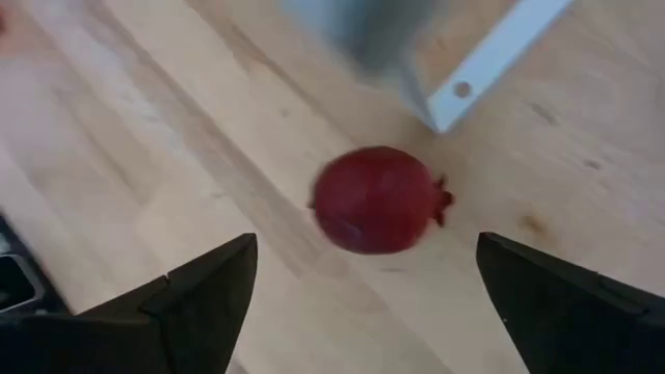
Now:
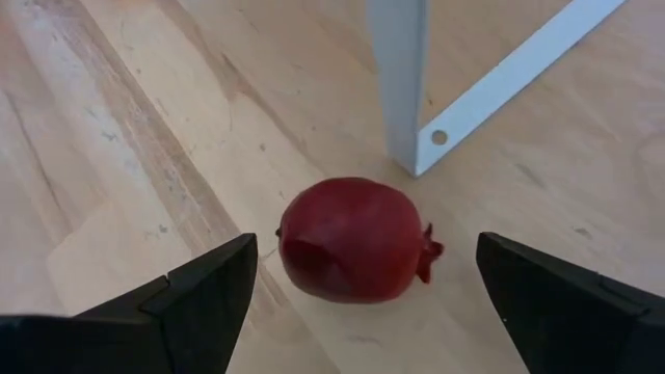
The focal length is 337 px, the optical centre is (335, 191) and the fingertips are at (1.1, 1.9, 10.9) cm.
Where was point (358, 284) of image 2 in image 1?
[378, 242]
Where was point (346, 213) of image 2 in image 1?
[364, 187]
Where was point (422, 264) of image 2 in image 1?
[436, 212]
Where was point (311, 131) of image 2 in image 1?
[328, 93]
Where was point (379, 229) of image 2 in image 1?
[397, 199]
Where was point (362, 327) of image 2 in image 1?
[391, 262]
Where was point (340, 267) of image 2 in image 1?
[362, 231]
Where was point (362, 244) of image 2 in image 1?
[381, 213]
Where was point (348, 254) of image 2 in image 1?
[368, 220]
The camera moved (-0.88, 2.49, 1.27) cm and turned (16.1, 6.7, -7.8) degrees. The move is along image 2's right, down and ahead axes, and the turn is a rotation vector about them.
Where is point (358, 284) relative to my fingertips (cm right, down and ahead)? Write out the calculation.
Match in image 1: (378, 242)
Lens distortion: small
Corrected for the turn = (378, 242) rotated by (-16.1, -6.7, 7.8) degrees = (326, 348)
Disparity in y = 348 - 284 = 64 px
Pixels from centre = 348 - 191 = 157 px
Depth = (focal length * move down - pixels from centre * move ahead) / disparity = (337 * 2.49 - 157 * 1.27) / 64 = (839.13 - 199.39) / 64 = 639.74 / 64 = 10.0 cm
Right of the camera = (x - centre x) * depth / focal length = (358 - 335) * 10.0 / 337 = 0.7 cm
Down from the camera = (y - centre y) * depth / focal length = (284 - 191) * 10.0 / 337 = 2.8 cm
Offset = (right, down, depth) - fingertips = (0.7, 2.8, 10.0) - (1.1, 1.9, 10.9) = (-0.4, 0.9, -0.9) cm
Between the fingers? yes
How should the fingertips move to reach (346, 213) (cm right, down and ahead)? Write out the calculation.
Match in image 1: (364, 187)
Lens distortion: small
Corrected for the turn = (364, 187) rotated by (-16.1, -6.7, 7.8) degrees = (318, 285)
Disparity in y = 285 - 213 = 72 px
Pixels from centre = 285 - 191 = 94 px
Depth = (focal length * move down - pixels from centre * move ahead) / disparity = (337 * 2.49 - 94 * 1.27) / 72 = (839.13 - 119.38) / 72 = 719.75 / 72 = 10.0 cm
Right of the camera = (x - centre x) * depth / focal length = (346 - 335) * 10.0 / 337 = 0.3 cm
Down from the camera = (y - centre y) * depth / focal length = (213 - 191) * 10.0 / 337 = 0.7 cm
Offset = (right, down, depth) - fingertips = (0.3, 0.7, 10.0) - (1.1, 1.9, 10.9) = (-0.8, -1.2, -0.9) cm
Between the fingers? maybe
